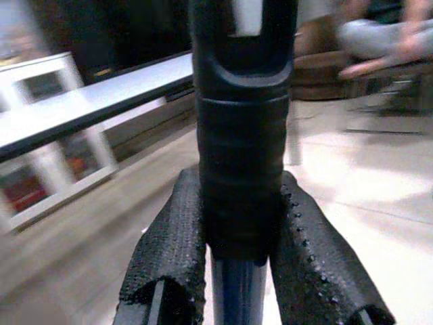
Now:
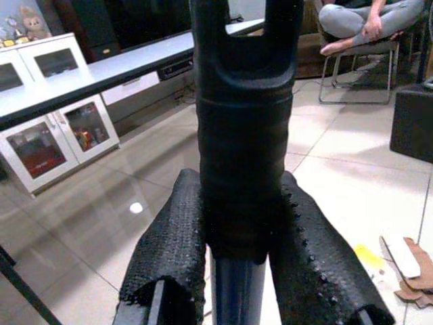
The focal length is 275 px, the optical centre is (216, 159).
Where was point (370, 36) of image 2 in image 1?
[402, 58]
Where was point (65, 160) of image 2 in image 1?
[53, 192]
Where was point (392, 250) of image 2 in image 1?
out of view
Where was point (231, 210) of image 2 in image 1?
on the gripper
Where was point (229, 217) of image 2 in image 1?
on the gripper
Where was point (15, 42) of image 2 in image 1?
[7, 62]
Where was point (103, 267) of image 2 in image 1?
out of view
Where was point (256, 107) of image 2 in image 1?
on the gripper
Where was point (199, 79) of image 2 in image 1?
on the gripper
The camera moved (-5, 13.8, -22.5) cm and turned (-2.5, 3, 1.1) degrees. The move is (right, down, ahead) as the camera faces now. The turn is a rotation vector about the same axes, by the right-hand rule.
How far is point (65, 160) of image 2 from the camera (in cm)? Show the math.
Match in image 1: (53, 192)
Lens distortion: small
Corrected for the turn = (53, 192) rotated by (2.5, -3, -1.1) degrees = (34, 184)
Parallax in x = 34 - 65 = -31 px
Pixels from centre = 34 - 216 = -182 px
Depth = (focal length * move right - pixels from centre * move ahead) / parallax = (275 * (-5) - (-182) * (-22.5)) / (-31) = (-1375 - 4095) / (-31) = -5470 / (-31) = 176.5 cm
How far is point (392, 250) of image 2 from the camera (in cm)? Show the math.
Match in image 1: out of view, so can't triangulate
Estimated depth: about 83.4 cm
